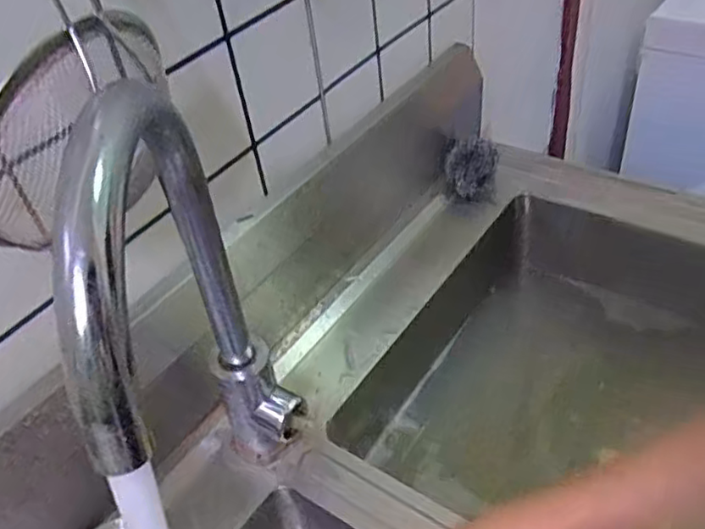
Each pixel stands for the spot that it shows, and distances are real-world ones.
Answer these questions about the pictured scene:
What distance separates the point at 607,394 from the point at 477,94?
41.8cm

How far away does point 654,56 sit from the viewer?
4.334 ft

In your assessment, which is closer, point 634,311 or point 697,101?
point 634,311

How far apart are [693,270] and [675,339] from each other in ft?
0.293

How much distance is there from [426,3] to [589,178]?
281 millimetres

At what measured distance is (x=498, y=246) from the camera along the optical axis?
85.2 cm

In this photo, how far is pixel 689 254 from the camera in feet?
2.377

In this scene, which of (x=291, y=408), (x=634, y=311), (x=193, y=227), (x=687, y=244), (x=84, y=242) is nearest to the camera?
(x=84, y=242)

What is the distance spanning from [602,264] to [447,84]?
29.3 cm

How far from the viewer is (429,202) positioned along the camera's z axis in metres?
0.826

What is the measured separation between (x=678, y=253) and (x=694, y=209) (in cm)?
5.2

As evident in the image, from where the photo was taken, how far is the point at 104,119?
261mm

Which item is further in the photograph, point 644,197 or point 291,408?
point 644,197

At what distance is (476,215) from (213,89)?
0.420 m

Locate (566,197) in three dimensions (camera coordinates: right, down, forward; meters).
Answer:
(0.259, -0.080, 0.789)

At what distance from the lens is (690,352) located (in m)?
0.773

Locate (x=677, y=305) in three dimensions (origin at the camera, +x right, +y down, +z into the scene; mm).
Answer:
(390, 49, 784)

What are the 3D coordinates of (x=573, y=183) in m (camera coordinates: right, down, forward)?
(0.268, -0.098, 0.793)

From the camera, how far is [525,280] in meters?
0.868

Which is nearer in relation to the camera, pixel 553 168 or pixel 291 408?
pixel 291 408

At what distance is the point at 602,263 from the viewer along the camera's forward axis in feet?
2.631

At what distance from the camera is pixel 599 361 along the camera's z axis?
832 millimetres

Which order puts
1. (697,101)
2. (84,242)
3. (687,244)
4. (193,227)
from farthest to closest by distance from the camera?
(697,101) → (687,244) → (193,227) → (84,242)
